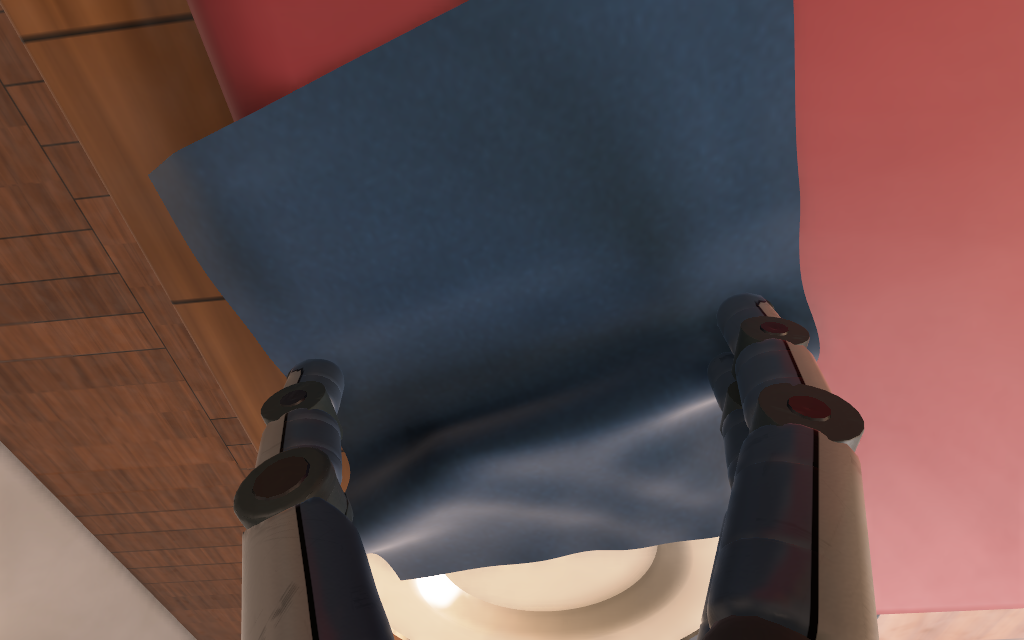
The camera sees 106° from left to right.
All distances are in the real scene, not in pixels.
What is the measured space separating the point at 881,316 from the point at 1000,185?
0.148ft

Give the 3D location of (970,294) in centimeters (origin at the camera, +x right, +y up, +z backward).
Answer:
(15.1, 0.8, -12.7)

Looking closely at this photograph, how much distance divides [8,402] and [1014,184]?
2150 millimetres

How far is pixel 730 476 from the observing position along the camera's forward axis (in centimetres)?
8.5

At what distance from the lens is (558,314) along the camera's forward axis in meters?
0.130

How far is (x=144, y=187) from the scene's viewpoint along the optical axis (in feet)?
0.607

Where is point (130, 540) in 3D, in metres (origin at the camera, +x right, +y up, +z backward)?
(-1.591, -0.920, -1.606)

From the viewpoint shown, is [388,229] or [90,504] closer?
[388,229]

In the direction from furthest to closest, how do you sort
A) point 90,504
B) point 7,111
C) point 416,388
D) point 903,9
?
point 90,504, point 7,111, point 416,388, point 903,9

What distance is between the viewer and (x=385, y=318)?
0.131 m

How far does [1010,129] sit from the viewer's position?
0.341 feet

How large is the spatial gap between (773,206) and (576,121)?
0.062 metres

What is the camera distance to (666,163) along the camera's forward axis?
0.108 meters

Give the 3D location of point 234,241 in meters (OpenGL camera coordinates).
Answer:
(-0.085, 0.024, -0.118)

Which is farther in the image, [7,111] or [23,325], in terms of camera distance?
[23,325]

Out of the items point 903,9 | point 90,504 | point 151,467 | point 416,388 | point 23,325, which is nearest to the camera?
point 903,9

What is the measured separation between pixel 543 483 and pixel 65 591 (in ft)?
7.889

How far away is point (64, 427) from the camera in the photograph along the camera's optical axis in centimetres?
131.0

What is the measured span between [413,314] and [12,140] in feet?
4.646

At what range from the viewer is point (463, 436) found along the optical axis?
0.138 metres

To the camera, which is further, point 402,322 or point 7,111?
point 7,111

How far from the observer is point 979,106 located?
0.333 feet

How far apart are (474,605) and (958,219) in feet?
0.834
